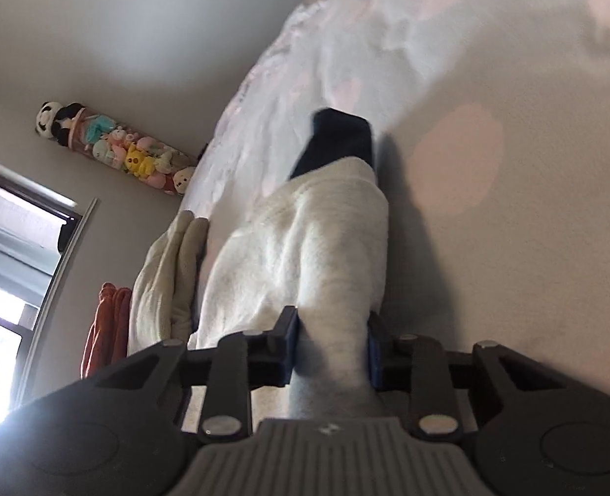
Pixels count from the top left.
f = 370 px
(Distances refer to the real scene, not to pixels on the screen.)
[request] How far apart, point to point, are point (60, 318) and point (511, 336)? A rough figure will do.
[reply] 190 cm
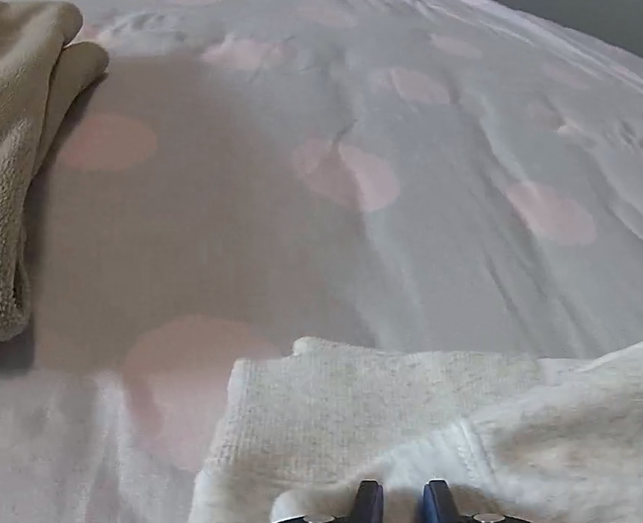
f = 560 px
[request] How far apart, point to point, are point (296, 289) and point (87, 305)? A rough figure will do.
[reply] 10 cm
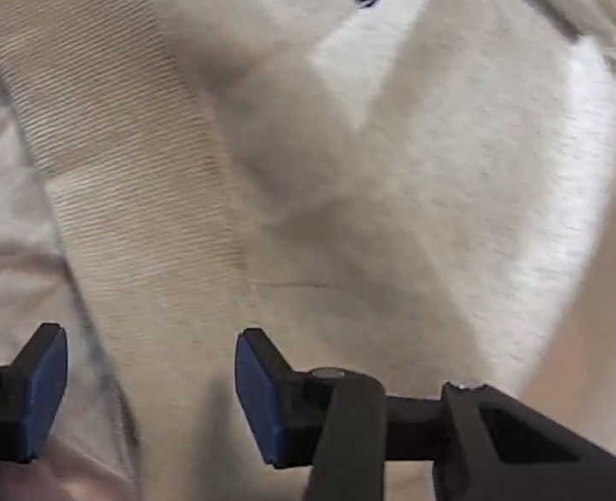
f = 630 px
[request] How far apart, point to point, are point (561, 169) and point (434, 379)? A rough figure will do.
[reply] 13 cm
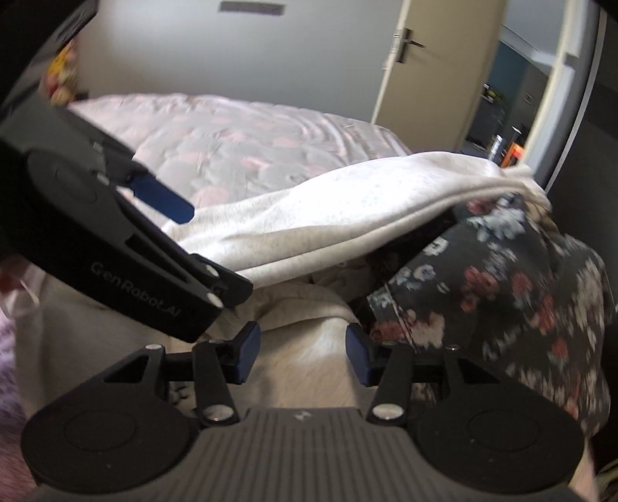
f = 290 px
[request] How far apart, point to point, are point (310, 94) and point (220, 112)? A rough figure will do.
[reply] 114 cm
